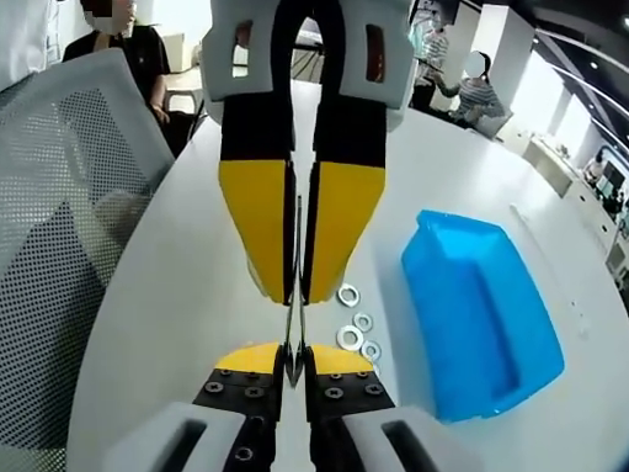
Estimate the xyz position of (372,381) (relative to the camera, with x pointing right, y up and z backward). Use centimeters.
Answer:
(2.1, -5.0, -7.8)

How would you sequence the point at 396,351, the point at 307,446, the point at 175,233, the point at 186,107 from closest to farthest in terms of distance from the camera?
the point at 307,446
the point at 396,351
the point at 175,233
the point at 186,107

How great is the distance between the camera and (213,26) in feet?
0.218

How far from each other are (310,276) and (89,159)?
230mm

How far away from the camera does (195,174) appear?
258 mm

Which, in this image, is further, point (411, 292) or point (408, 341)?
point (411, 292)

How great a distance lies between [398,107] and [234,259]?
16.2cm

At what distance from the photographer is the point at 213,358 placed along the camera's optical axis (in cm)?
14.0

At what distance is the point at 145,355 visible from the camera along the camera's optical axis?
0.125 m

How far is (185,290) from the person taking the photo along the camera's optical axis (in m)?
0.166

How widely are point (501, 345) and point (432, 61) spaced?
81.83 inches

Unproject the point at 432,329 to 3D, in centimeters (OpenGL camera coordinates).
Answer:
(8.9, -7.0, -17.2)

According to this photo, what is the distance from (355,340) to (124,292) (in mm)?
170

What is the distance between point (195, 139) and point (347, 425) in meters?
0.356

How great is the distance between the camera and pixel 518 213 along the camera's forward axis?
395 millimetres

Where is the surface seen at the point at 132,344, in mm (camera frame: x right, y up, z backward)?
(-115, -71, -126)

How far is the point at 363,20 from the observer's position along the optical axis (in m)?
0.069

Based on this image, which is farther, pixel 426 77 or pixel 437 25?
pixel 426 77

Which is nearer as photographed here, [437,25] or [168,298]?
[168,298]

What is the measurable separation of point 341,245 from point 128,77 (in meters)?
0.277

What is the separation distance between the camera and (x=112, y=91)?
0.168 metres

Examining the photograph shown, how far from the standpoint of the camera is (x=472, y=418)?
0.444ft

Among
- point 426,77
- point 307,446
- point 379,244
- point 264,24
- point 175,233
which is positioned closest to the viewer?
point 264,24
